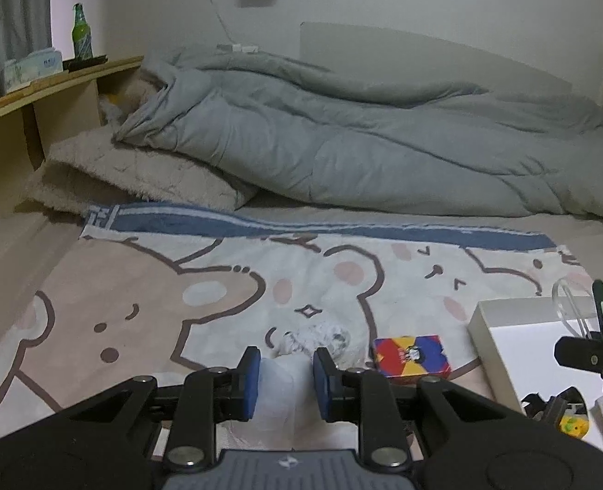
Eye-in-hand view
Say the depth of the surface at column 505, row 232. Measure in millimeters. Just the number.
663
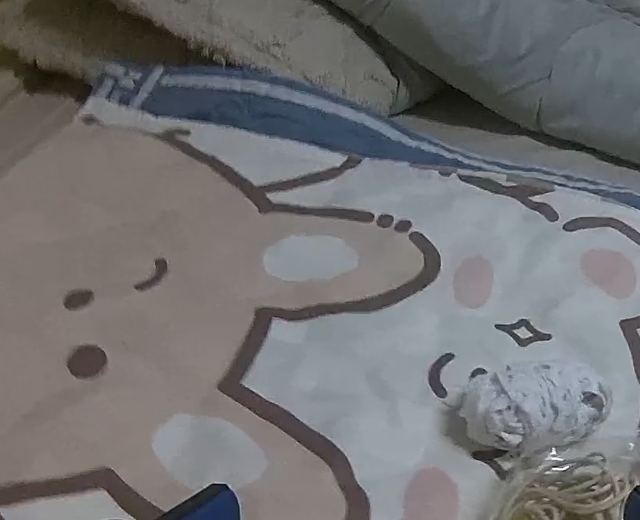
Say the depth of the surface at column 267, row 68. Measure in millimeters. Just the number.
528
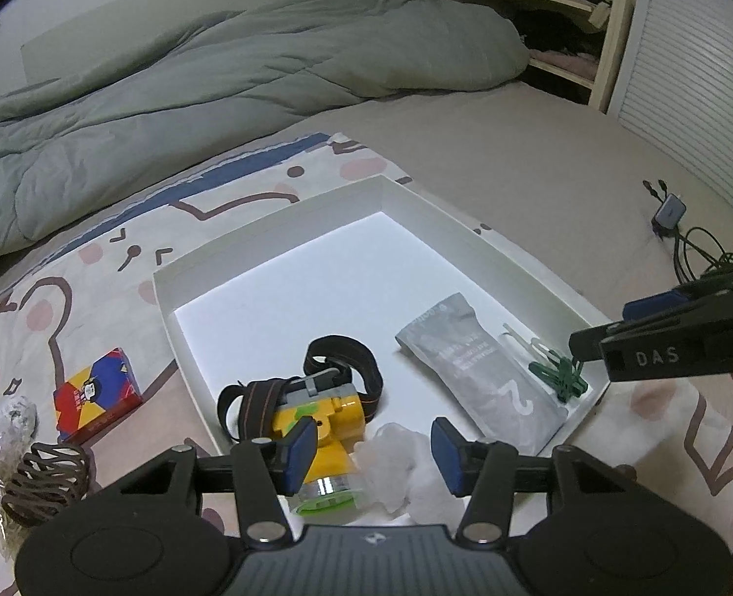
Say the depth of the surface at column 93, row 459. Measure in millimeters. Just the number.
221
